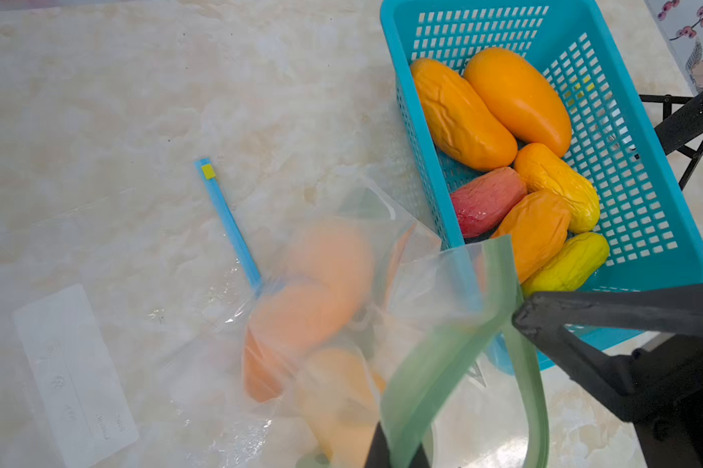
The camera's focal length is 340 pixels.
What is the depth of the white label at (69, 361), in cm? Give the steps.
Physical size ≈ 13.6 cm
Endpoints: (47, 296), (104, 458)
Size in pixels = √((104 - 47)² + (458 - 296)²) = 172 px
Distance from the camera = focal length × physical size / size in pixels = 340 × 13.6 / 172 = 26.9 cm
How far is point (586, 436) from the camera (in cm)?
37.3
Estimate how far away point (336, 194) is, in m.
0.37
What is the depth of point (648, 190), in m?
0.35
